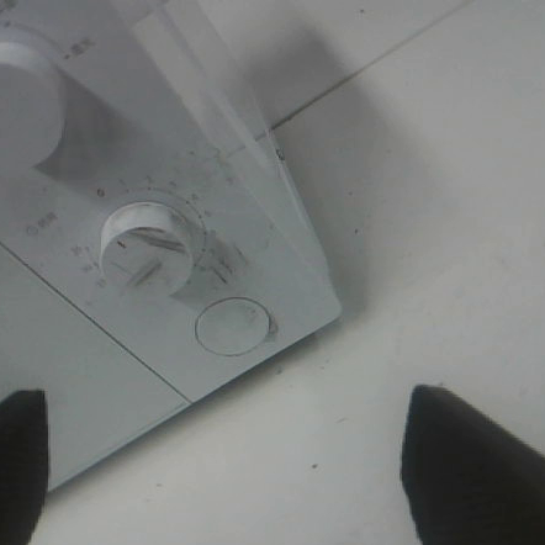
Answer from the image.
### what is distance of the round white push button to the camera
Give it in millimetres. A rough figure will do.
289

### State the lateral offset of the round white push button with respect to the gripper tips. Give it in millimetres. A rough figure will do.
7 to the right

